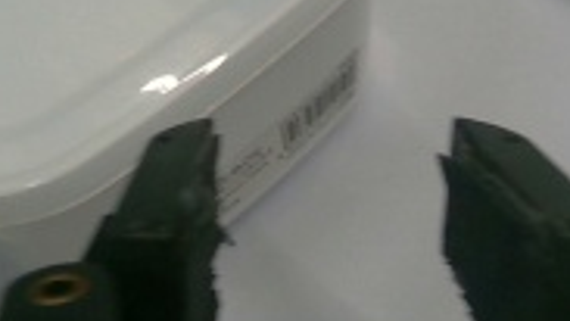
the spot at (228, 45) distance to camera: 11.3 cm
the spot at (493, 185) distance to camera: 8.2 cm
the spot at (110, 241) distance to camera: 7.0 cm
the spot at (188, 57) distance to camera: 11.2 cm
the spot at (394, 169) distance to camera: 17.5 cm
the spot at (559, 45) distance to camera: 18.9 cm
